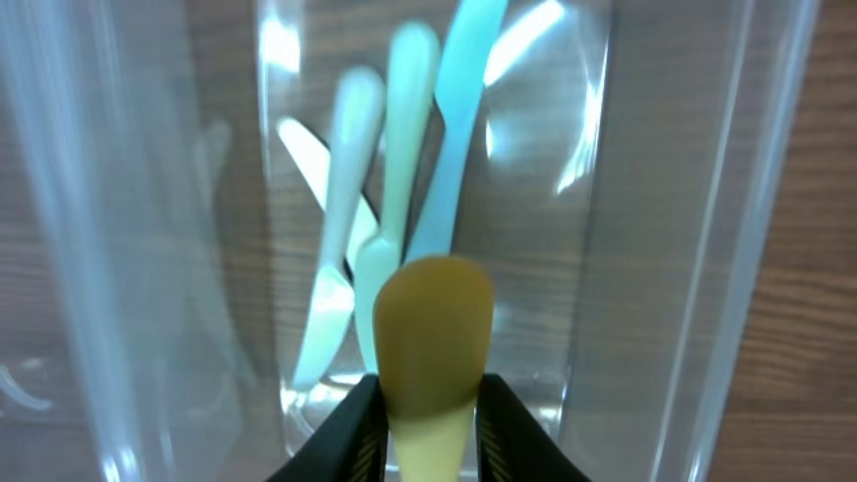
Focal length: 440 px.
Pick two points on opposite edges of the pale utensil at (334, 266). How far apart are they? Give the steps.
Actual size ≈ 16.8 cm
Edges: (318, 379), (364, 67)
Apparent size = √((364 − 318)² + (379 − 67)²) = 315 px
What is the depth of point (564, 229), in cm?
21.3
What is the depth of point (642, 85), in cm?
19.3
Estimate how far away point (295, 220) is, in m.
0.22
